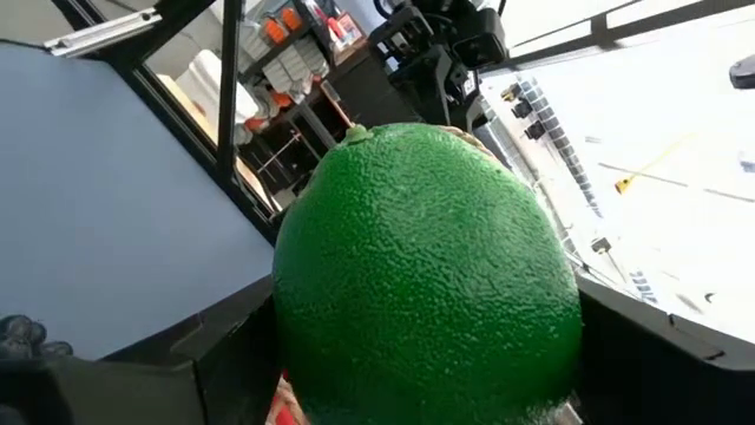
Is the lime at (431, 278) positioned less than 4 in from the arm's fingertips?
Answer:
Yes
